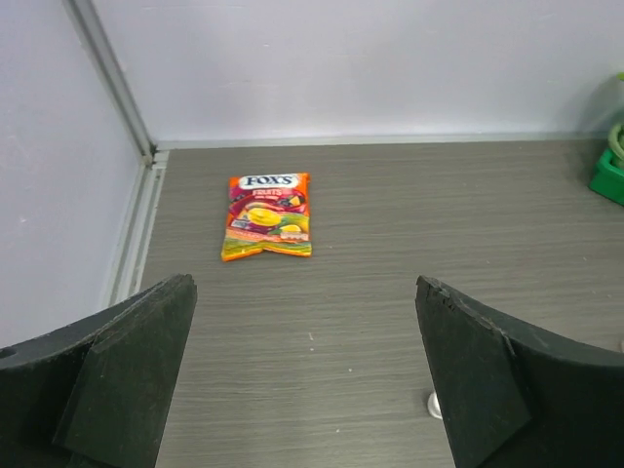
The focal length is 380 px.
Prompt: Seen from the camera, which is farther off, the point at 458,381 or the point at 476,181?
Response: The point at 476,181

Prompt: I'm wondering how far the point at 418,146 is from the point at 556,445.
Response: 704 millimeters

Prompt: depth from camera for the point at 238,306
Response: 535 millimeters

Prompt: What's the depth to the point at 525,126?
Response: 749 millimeters

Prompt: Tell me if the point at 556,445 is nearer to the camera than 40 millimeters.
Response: No

